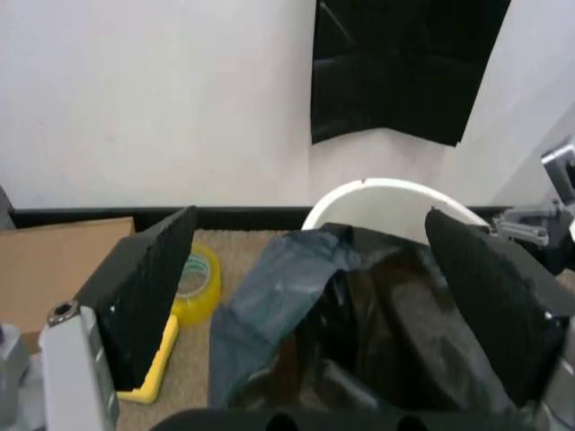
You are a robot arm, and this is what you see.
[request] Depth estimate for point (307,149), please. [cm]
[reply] Roughly 59.2cm from the viewpoint.
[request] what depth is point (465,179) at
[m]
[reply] Approximately 0.659m.
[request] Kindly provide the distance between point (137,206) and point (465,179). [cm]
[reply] About 73.6cm.
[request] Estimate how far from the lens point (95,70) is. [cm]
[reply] Depth: 48.6cm.
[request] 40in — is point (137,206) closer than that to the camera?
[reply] Yes.
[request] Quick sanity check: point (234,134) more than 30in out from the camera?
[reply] No.
